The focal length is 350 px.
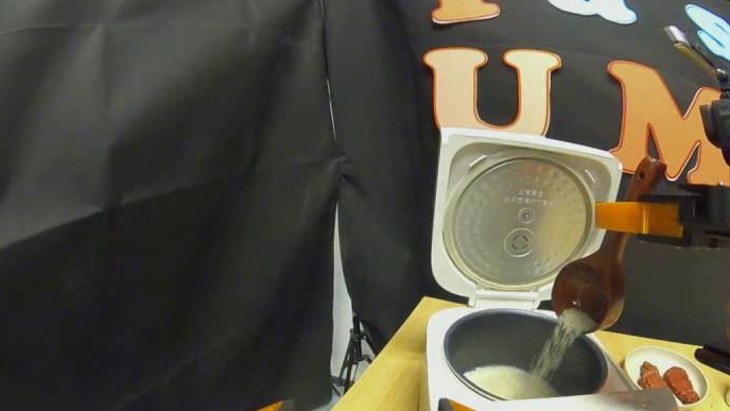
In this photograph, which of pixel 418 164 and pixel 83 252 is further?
pixel 418 164

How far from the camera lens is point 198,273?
580 millimetres

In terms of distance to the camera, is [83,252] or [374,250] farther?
[374,250]

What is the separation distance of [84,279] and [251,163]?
0.43 meters

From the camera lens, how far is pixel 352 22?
87.3 centimetres

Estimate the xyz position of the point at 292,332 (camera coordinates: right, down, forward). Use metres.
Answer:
(-0.205, 0.394, 0.860)

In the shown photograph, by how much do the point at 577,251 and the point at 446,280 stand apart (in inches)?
7.62

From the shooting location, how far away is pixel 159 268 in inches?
19.59

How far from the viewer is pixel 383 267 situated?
1.00 meters

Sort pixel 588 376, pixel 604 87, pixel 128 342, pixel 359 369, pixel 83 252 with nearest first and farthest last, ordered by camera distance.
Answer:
pixel 588 376 → pixel 83 252 → pixel 128 342 → pixel 604 87 → pixel 359 369

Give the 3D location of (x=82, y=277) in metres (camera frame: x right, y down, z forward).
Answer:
(-0.416, 0.090, 0.361)

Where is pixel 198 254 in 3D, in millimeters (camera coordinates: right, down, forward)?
(-314, 92, 581)

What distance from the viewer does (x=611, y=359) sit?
0.28 meters

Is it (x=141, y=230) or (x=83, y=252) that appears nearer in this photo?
(x=83, y=252)

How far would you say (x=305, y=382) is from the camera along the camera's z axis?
934mm

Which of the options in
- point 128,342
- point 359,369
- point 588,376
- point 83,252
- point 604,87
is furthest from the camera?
point 359,369

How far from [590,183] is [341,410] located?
484 mm

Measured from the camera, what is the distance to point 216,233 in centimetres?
62.1

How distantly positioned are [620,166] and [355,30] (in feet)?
2.69

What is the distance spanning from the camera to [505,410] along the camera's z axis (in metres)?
0.22

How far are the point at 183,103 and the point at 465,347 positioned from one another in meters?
0.64

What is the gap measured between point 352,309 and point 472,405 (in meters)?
0.87

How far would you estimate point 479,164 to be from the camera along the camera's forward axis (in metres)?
0.38
